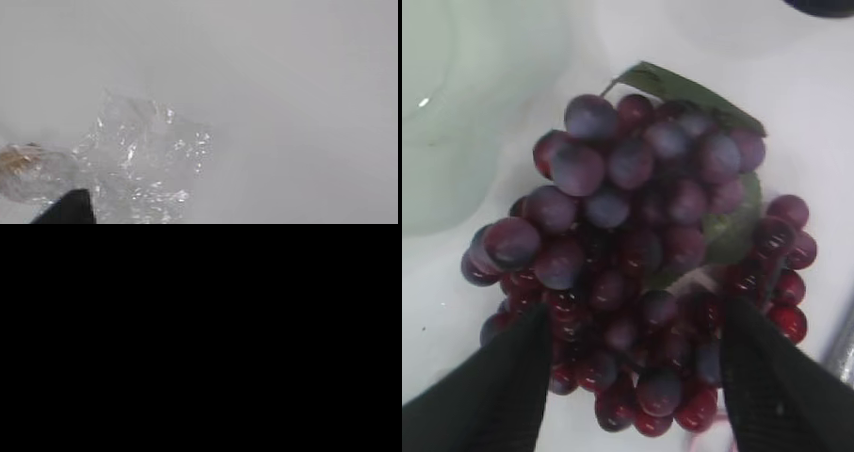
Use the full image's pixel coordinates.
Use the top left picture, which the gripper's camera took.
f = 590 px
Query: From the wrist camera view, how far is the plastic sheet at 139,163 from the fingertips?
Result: 24.0 centimetres away.
